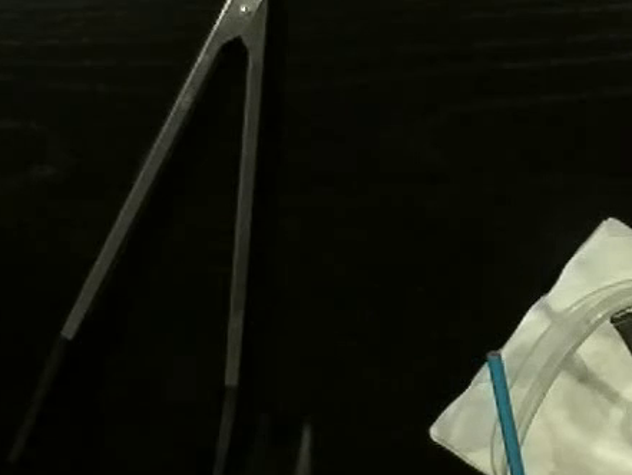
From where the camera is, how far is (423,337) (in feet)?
1.95

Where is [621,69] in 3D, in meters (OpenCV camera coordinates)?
(0.158, -0.086, 0.545)

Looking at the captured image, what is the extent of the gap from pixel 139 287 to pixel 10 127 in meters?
0.11

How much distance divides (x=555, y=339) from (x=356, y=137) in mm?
160

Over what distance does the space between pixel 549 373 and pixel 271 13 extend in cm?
24.7

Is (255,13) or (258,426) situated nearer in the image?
(255,13)

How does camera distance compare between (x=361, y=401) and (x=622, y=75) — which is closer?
(x=622, y=75)

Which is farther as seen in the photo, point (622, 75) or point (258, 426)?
point (258, 426)

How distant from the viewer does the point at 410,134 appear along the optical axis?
561 mm

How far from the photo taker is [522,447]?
0.60 metres

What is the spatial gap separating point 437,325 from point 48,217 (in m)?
0.22

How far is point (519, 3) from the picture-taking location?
53.9cm

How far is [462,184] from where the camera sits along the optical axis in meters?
0.57

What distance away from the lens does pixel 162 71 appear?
55.9cm

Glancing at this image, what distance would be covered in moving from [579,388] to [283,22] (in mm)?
261

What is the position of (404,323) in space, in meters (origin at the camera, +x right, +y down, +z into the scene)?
(0.051, 0.049, 0.591)

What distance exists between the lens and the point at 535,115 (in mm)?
554

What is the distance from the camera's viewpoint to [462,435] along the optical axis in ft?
1.98

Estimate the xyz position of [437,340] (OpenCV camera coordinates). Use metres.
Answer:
(0.070, 0.059, 0.593)

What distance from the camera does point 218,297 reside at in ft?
1.94

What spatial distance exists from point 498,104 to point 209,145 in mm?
153
